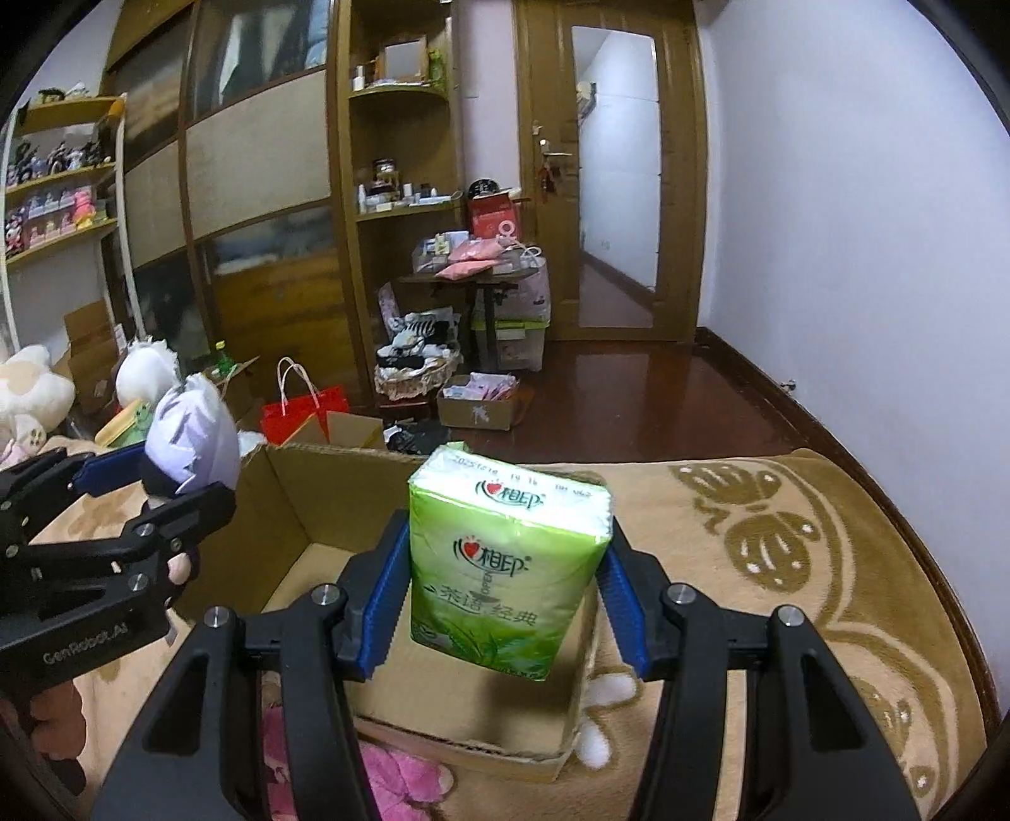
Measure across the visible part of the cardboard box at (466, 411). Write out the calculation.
Real size ≈ 24.3 cm
Opposite edges: (439, 411), (516, 411)
Size in pixels = 516 - 439 = 77 px
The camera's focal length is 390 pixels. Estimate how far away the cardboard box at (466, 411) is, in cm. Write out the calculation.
Depth = focal length × real size / size in pixels = 390 × 24.3 / 77 = 123.1 cm
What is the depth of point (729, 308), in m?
1.58
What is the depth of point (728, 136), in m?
1.23
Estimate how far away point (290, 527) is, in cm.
27.8
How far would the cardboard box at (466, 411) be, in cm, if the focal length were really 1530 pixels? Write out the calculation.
Depth = focal length × real size / size in pixels = 1530 × 24.3 / 77 = 482.8 cm
